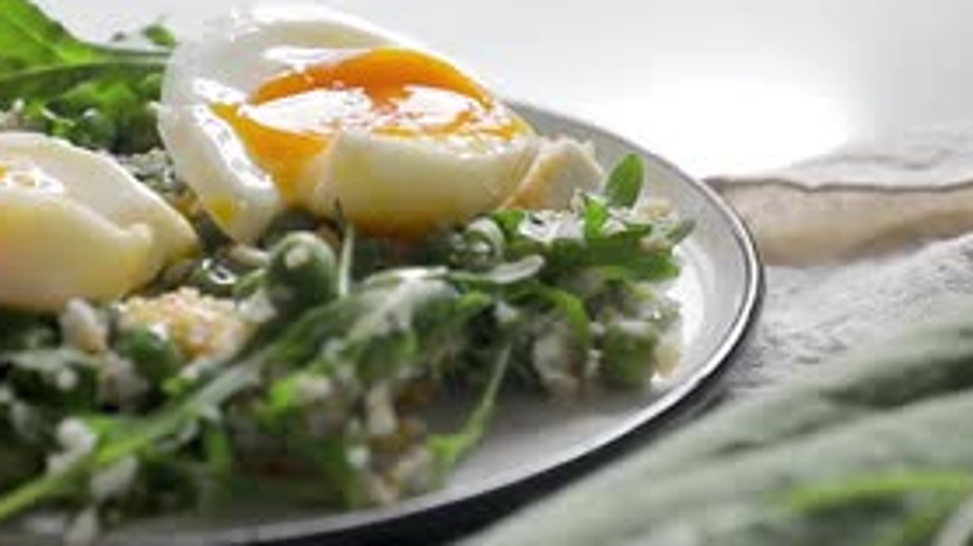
How long is the runny egg yolk seen at (362, 110) from one end to the other? Answer in a sentence.
Lengthwise, the runny egg yolk seen at (362, 110) comes in at around 47 millimeters.

